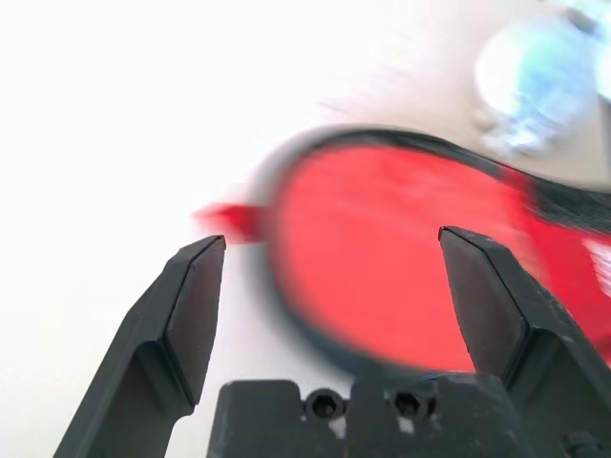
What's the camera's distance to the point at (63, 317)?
168 mm

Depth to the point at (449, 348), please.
182 mm

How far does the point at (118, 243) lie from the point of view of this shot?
199 mm

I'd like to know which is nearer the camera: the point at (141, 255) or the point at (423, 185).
The point at (141, 255)

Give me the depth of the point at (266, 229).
211 mm

